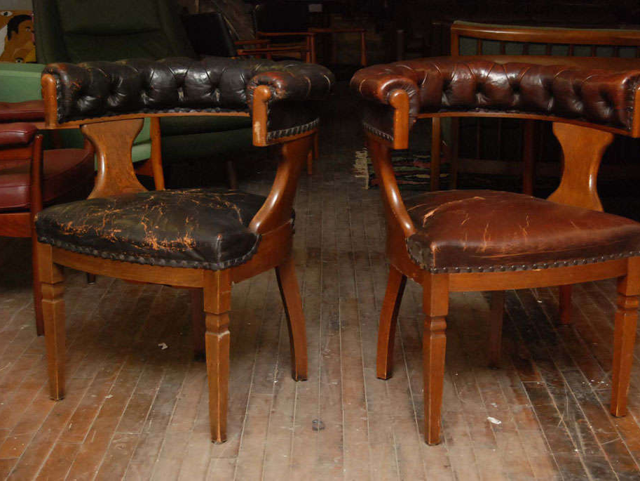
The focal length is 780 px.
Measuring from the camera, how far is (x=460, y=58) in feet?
7.10

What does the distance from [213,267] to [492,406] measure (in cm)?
85

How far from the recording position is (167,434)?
6.28ft

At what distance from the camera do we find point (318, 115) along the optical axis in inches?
80.9

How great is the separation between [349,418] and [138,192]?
826mm

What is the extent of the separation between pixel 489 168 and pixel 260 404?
202 centimetres

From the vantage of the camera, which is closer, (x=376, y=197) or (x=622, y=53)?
(x=622, y=53)

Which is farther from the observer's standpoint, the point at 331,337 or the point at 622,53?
the point at 622,53

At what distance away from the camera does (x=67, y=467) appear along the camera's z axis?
5.83 feet

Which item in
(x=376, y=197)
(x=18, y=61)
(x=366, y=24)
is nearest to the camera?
(x=376, y=197)

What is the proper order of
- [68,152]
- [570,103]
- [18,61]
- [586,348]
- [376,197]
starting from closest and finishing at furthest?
[570,103], [586,348], [68,152], [376,197], [18,61]

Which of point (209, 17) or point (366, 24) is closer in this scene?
point (209, 17)

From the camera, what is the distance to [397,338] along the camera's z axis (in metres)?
2.47

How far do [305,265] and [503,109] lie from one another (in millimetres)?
1236

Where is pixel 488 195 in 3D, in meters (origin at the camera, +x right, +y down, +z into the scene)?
(0.45, -0.12, 2.04)

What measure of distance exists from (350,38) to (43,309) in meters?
7.71

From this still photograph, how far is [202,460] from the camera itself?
1.81 metres

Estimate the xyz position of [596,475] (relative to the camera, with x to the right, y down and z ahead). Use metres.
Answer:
(0.62, 0.53, 1.73)

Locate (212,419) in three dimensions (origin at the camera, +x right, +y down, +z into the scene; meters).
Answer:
(-0.26, 0.43, 1.86)

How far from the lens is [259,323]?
2.58 meters

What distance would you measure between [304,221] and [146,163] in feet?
2.59

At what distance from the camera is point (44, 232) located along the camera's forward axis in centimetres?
192

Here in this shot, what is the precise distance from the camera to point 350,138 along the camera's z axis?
5837mm
